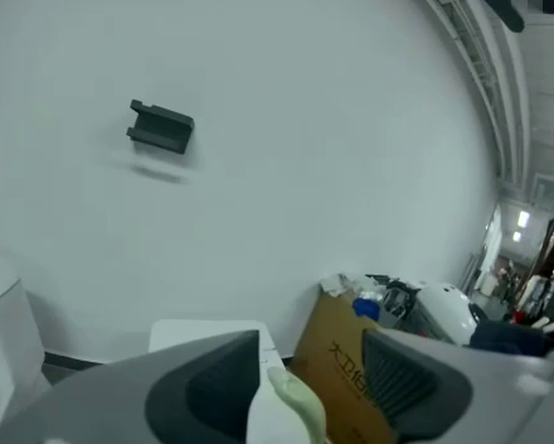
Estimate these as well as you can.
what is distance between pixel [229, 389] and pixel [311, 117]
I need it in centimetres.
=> Approx. 75.5 centimetres.
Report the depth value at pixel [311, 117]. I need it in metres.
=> Approx. 0.650 metres.
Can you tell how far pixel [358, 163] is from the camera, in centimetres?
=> Approx. 76.4 centimetres.
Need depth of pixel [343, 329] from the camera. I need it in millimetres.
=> Approx. 716 millimetres.
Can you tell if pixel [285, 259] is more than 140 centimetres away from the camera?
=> Nope.
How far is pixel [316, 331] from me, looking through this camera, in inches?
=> Approx. 34.1 inches.
